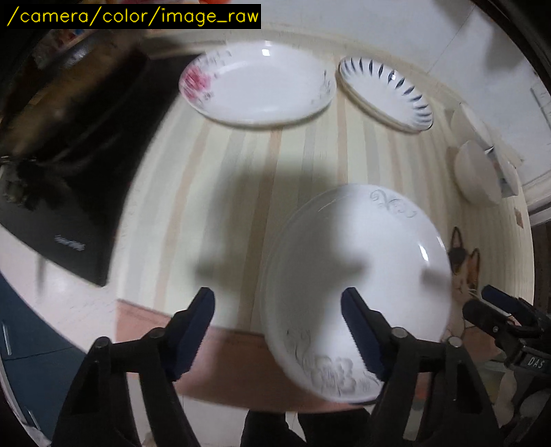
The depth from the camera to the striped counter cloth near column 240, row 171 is 20.3 cm.
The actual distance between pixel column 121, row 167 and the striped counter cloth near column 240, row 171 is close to 14.8 cm.
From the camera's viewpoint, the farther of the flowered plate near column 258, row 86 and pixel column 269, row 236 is the flowered plate near column 258, row 86.
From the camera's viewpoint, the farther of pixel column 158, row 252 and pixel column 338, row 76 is pixel column 338, row 76.
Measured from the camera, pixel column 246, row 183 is 20.1 cm away.
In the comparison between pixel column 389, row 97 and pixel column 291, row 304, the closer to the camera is pixel column 291, row 304.
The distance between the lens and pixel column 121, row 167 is 19.0 cm.
